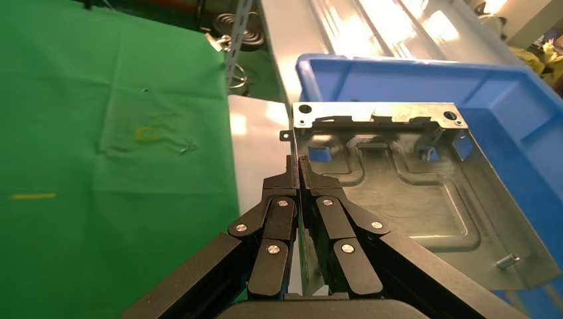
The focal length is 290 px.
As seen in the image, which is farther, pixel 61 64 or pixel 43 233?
pixel 61 64

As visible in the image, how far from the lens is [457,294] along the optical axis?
7.1cm

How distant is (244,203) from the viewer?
0.578 meters

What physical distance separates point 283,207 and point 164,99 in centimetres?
59.6

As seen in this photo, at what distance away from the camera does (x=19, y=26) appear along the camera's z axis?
58.4cm

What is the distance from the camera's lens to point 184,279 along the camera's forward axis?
3.05 inches

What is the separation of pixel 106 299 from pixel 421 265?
1.448 ft

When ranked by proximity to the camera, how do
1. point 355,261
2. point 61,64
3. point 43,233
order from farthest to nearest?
point 61,64, point 43,233, point 355,261

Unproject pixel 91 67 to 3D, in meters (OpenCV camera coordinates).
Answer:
(-0.400, -0.198, 0.598)

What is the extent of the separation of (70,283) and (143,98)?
37.2 centimetres

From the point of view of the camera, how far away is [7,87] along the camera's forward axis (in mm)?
502

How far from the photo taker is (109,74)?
60.6 centimetres

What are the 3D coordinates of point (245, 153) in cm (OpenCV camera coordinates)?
(-8.6, -2.2, 65.5)

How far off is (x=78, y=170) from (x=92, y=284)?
0.616 ft

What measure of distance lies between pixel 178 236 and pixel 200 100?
33.1 centimetres

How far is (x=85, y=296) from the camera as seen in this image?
0.381 meters

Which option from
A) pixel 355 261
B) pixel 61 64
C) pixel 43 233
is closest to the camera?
pixel 355 261

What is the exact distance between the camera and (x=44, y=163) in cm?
45.5

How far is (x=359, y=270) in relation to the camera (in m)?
0.079

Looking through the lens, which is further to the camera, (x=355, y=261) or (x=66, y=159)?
(x=66, y=159)

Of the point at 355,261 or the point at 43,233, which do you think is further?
the point at 43,233

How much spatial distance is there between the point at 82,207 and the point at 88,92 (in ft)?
0.815

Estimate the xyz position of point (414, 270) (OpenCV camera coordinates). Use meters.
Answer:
(0.037, 0.030, 0.082)
